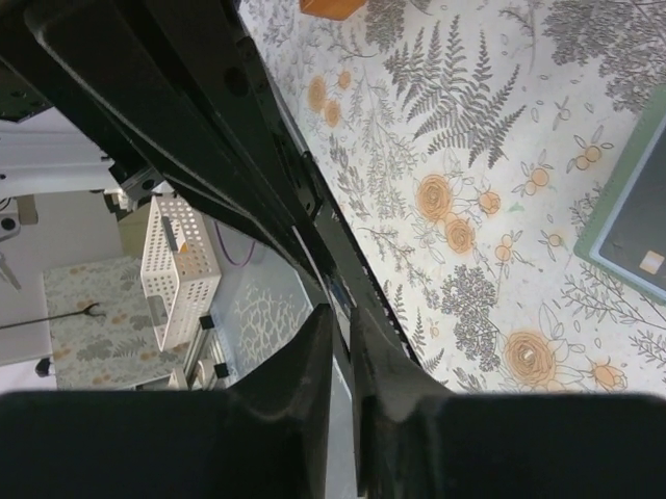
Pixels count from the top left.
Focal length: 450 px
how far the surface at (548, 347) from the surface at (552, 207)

About 9.6 centimeters

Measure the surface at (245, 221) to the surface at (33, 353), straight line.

About 240.1 centimeters

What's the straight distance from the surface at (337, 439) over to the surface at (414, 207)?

About 31.9 centimeters

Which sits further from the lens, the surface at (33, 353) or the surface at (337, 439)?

The surface at (33, 353)

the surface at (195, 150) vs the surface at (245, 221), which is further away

The surface at (245, 221)

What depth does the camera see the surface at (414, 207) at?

About 39.9 centimeters

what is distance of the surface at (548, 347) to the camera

About 30.3 centimeters

